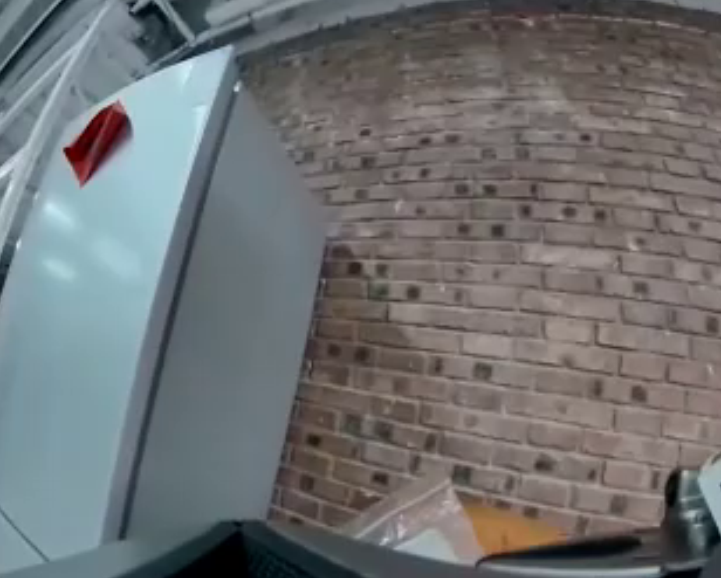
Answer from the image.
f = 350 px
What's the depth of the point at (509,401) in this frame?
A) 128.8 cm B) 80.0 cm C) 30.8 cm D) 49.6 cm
B
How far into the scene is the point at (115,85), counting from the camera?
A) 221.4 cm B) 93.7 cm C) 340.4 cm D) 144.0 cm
B
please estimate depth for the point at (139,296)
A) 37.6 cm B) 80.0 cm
A
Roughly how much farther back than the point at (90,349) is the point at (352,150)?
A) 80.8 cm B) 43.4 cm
A
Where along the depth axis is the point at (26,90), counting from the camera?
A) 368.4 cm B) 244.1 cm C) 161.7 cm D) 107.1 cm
C
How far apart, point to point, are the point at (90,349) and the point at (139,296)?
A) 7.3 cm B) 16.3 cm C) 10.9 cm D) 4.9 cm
C
